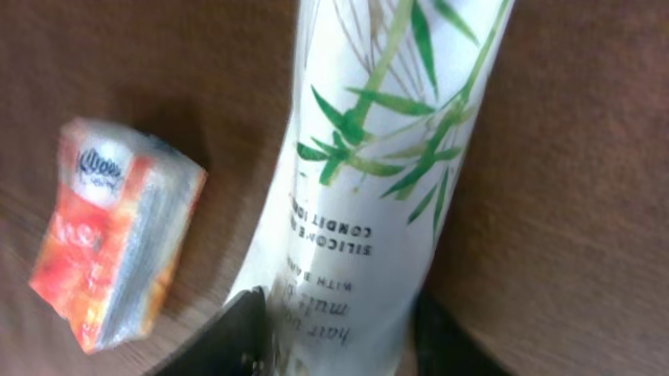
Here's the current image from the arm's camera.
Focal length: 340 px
How big is the gap between the gripper tips and the pale green crinkled plastic pouch?
(1) 7 centimetres (2) 12 centimetres
Answer:
1
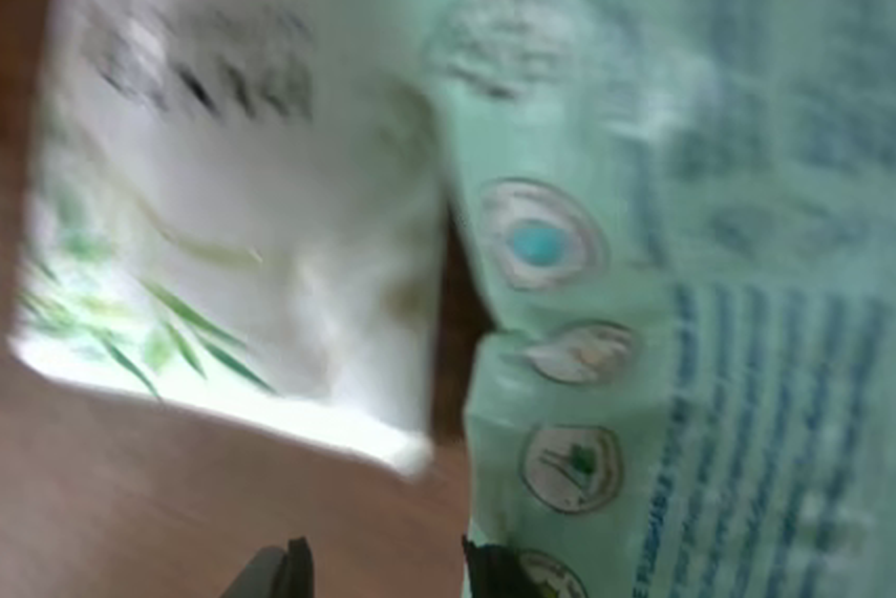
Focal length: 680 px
How big is the gap between the gripper tips and the pale green crinkled plastic pouch near x=754, y=200?
(1) 4 centimetres (2) 7 centimetres
Answer:
2
